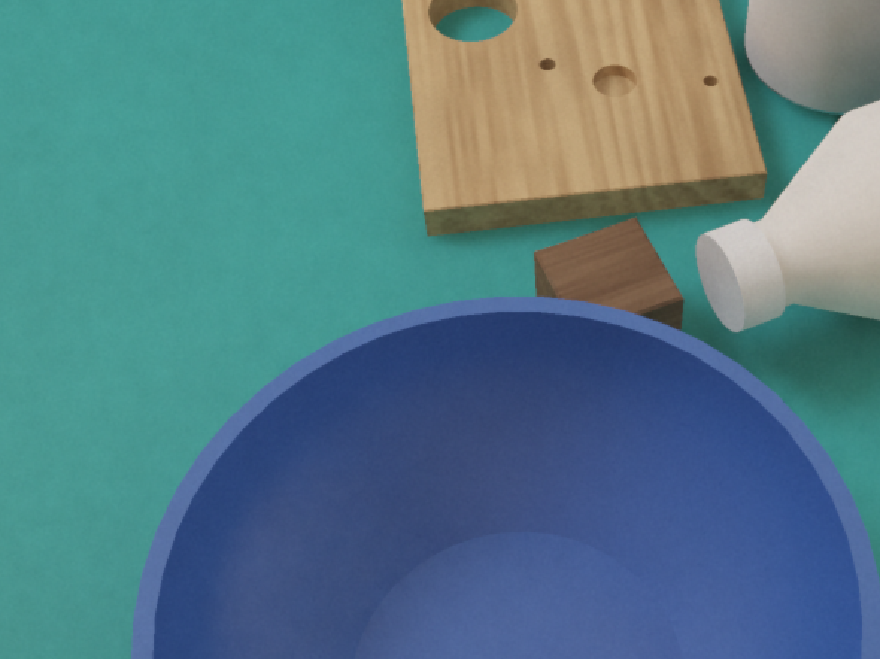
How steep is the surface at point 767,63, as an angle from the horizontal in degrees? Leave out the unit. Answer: 90
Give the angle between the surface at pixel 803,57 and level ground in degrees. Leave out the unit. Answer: 90
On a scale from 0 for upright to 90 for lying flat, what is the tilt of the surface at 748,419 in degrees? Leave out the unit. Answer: 12
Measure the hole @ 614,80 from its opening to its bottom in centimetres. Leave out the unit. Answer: 0.5
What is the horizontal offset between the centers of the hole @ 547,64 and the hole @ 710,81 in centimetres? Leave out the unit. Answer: 5.6
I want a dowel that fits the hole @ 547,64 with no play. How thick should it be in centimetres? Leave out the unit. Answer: 0.6
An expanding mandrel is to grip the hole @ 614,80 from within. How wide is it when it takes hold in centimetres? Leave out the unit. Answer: 1.5
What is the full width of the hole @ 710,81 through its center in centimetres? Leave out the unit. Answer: 0.5
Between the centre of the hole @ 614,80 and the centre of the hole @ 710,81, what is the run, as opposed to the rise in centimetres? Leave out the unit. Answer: 3.2
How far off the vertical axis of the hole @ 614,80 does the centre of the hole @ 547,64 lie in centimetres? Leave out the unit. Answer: 2.4
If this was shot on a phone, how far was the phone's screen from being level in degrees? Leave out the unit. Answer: 35
